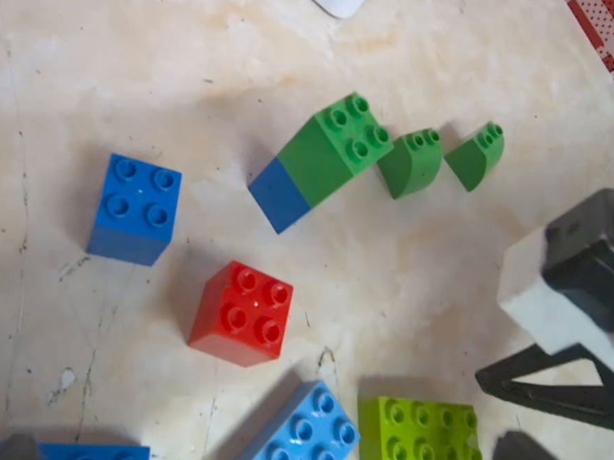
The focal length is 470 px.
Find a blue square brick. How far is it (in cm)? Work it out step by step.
Location: (140, 196)
Edges: (100, 203), (174, 222)
Size in the image = √((174 − 100)² + (222 − 203)²) = 76 px
Physical size ≈ 3.0 cm
Distance from the camera = focal length × physical size / size in the image = 470 × 3.0 / 76 = 18.6 cm
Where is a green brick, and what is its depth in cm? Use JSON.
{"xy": [417, 438], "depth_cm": 23.5}
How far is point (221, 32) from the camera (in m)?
0.302
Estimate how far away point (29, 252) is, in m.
0.208
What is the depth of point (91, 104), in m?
0.246
